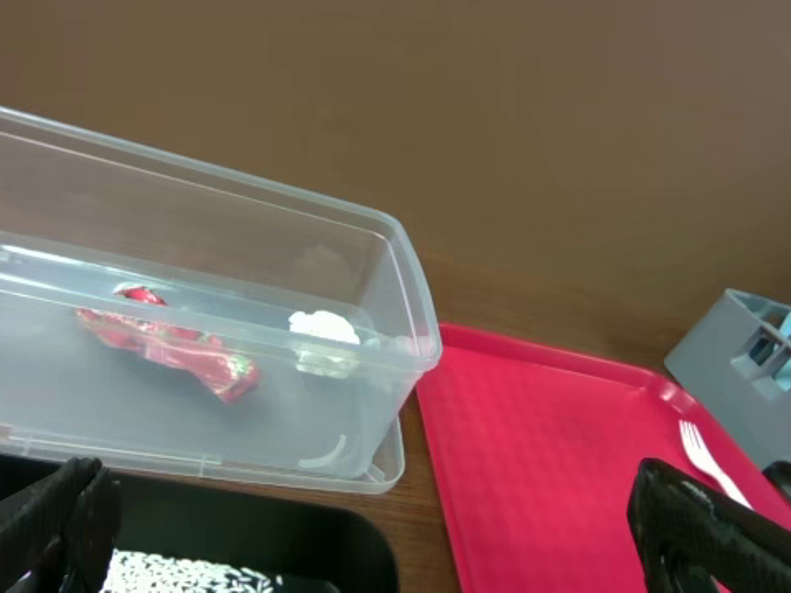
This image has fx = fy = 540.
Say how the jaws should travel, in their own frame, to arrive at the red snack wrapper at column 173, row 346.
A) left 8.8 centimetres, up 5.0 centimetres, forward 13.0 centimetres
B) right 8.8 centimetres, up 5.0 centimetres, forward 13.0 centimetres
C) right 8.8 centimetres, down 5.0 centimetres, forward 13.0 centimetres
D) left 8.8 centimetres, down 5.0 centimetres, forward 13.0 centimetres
D
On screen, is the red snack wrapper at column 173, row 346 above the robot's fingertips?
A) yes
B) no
A
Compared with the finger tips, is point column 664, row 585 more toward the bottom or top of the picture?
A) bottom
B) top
A
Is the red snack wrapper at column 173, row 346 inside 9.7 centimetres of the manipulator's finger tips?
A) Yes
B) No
B
